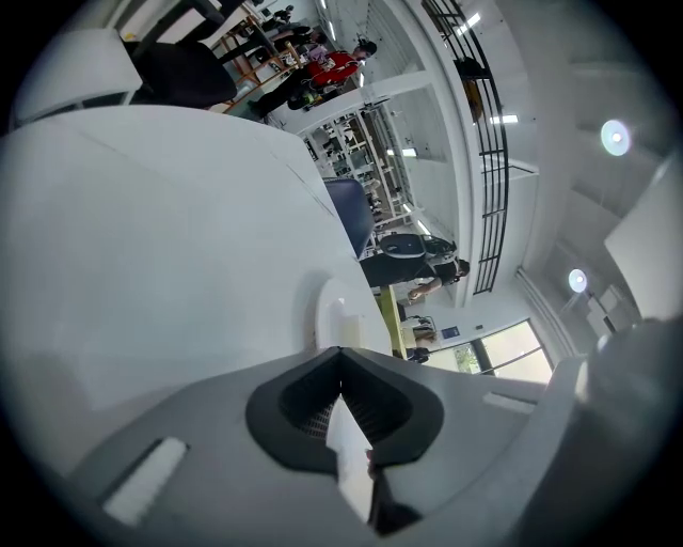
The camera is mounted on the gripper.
**Question:** Depth reading at the spot at pixel (348, 277)?
a) 13 cm
b) 29 cm
c) 63 cm
**Answer:** b)

**Question:** Give the depth of the spot at pixel (482, 285) relative to the camera.
a) 682 cm
b) 370 cm
c) 1257 cm
**Answer:** b)

**Question:** Farther one, the spot at pixel (423, 181) or the spot at pixel (210, 333)?
a) the spot at pixel (210, 333)
b) the spot at pixel (423, 181)
**Answer:** b)

**Question:** Is it the case that the spot at pixel (350, 308) lies farther from the camera than the spot at pixel (411, 141)?
a) Yes
b) No
**Answer:** b)

**Question:** Where along the depth axis is the spot at pixel (424, 196), counting from the camera?
a) 399 cm
b) 112 cm
c) 211 cm
**Answer:** a)

